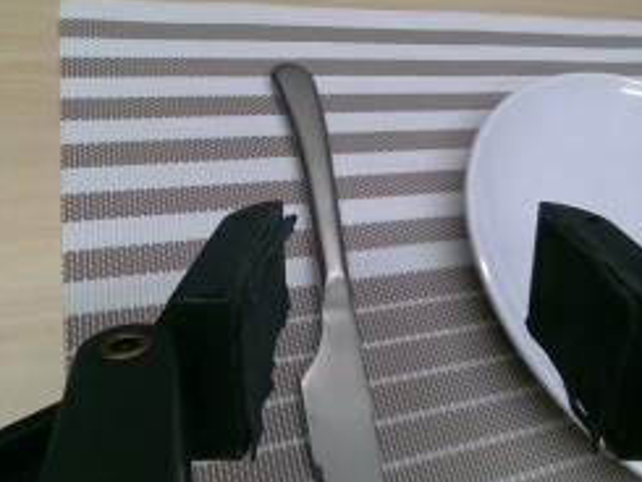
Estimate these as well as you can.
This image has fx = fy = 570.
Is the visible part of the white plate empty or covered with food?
Empty
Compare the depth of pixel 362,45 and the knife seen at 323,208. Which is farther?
Pixel 362,45
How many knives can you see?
There is one knife in view.
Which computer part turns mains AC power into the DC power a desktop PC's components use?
The power supply unit
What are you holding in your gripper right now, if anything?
I'm not holding anything; my black jaws are apart.
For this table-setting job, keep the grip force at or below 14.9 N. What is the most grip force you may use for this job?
The most grip force I may use is 14.9 N.
